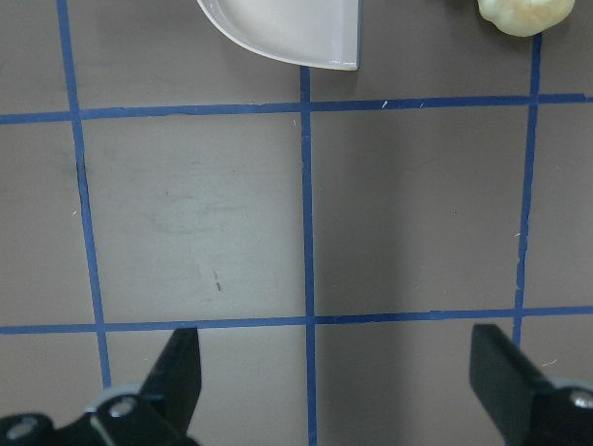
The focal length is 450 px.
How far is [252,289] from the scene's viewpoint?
1.669 ft

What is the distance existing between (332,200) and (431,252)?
0.408 feet

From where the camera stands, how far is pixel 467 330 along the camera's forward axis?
0.52m

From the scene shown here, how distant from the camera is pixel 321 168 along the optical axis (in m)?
0.48

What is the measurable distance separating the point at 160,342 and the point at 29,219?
0.647 feet

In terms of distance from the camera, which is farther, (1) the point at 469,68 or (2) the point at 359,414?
(2) the point at 359,414

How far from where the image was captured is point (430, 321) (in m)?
0.52

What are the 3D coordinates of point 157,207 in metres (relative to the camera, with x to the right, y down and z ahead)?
(-0.150, -0.017, 0.490)

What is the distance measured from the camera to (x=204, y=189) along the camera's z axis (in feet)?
1.59

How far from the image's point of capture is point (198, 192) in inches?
19.14

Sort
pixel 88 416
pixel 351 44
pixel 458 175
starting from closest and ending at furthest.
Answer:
pixel 88 416
pixel 351 44
pixel 458 175

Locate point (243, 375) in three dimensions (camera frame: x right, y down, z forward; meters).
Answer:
(-0.061, 0.178, 0.530)

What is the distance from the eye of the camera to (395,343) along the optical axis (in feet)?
1.71

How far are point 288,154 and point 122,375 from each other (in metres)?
0.32

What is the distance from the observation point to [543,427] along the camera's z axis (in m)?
0.09

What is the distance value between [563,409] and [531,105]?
448mm

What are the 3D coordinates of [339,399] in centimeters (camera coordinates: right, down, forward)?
(5.1, 20.9, 53.7)

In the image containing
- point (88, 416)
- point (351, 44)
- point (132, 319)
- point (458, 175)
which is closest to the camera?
point (88, 416)

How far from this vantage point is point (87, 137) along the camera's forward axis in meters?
0.47

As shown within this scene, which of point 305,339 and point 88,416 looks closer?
point 88,416

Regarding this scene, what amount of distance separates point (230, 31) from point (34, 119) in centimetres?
22.4

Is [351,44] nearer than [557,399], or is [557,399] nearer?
[557,399]

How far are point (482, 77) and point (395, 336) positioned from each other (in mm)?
297
